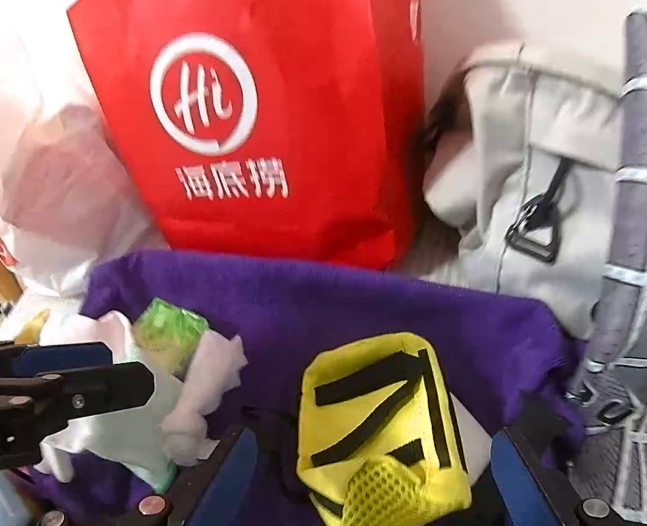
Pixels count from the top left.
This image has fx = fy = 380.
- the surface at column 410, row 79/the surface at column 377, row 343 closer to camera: The surface at column 377, row 343
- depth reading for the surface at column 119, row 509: 17 cm
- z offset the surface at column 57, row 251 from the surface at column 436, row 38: 4 cm
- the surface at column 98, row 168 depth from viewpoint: 31 cm
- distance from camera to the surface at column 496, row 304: 20 cm
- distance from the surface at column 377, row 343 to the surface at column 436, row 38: 24 cm
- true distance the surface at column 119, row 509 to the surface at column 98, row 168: 29 cm
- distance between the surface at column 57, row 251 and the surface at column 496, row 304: 37 cm
